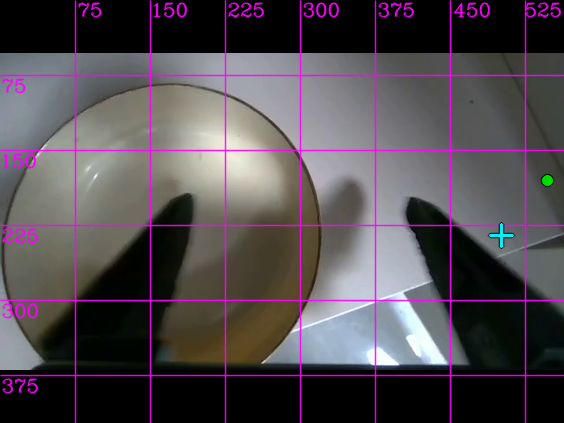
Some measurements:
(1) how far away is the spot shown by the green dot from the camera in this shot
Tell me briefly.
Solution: I'd say 170 mm.
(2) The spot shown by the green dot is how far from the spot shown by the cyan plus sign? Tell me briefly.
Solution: My estimate is 43 mm.
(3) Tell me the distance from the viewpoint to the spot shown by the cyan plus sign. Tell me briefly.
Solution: It's 169 mm away.
